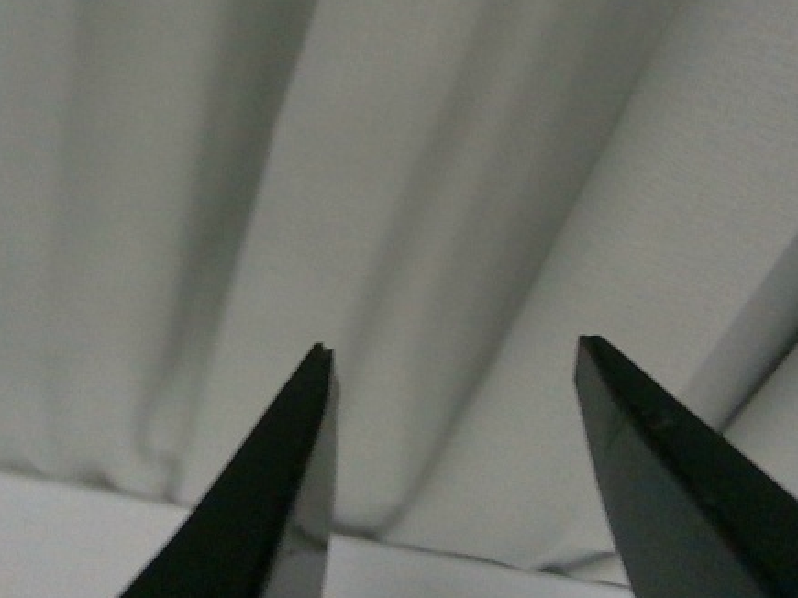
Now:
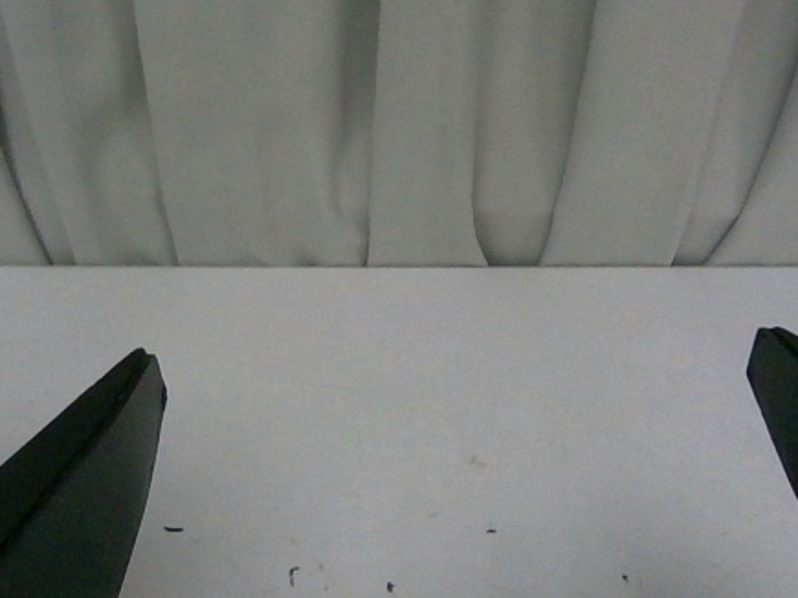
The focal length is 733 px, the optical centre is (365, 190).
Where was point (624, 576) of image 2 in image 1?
out of view
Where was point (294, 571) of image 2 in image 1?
out of view
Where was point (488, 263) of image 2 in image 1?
hidden
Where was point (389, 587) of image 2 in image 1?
out of view
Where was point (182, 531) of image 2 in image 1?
out of view
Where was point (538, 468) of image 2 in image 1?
out of view
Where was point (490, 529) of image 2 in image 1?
out of view
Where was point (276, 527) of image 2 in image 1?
out of view
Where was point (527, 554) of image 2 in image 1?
out of view
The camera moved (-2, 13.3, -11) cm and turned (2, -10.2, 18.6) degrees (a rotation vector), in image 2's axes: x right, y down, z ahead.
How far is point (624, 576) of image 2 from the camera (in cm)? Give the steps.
Same point in image 1: out of view, so can't triangulate
Depth ≈ 34.2 cm
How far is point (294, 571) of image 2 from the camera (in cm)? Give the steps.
Same point in image 1: out of view, so can't triangulate
Depth ≈ 34.4 cm
